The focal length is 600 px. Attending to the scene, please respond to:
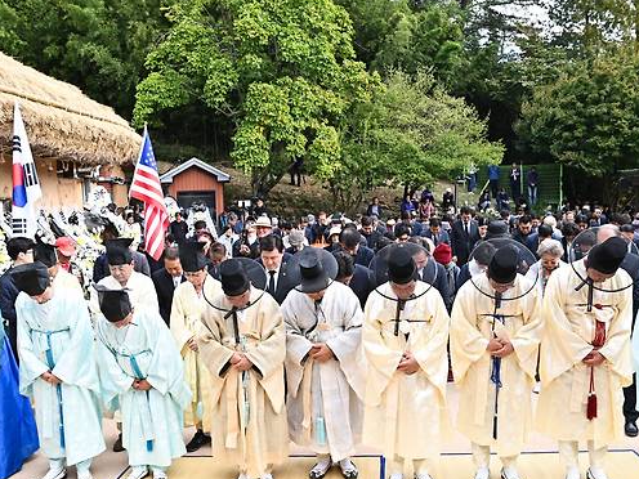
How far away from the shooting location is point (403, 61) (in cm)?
3066

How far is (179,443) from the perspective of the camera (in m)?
5.57

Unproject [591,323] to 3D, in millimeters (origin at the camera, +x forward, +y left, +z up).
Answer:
(4945, -2260, -699)

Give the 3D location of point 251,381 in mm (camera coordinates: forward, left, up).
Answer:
(5207, 580, -1224)

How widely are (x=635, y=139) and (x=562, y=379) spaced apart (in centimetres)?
2276

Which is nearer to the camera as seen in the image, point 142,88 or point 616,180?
point 142,88

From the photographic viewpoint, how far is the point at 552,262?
248 inches

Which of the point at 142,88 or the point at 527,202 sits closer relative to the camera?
the point at 142,88

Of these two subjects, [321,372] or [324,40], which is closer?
[321,372]

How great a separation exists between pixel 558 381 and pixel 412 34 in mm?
29251

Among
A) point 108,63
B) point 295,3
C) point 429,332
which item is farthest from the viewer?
point 108,63

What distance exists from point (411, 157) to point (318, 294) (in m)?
17.8

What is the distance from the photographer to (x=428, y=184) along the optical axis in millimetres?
23970

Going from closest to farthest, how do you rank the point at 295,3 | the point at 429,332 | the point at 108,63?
the point at 429,332 < the point at 295,3 < the point at 108,63

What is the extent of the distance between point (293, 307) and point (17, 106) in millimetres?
5550

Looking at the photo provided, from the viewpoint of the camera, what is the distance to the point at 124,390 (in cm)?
539

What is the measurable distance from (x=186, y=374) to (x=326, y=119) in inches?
700

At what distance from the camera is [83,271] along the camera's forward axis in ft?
34.2

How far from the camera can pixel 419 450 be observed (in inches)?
197

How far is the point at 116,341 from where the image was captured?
212 inches

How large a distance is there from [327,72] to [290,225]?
9360 millimetres

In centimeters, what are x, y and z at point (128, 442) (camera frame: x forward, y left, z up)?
(544, 171, -181)

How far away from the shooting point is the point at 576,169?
29.0 meters
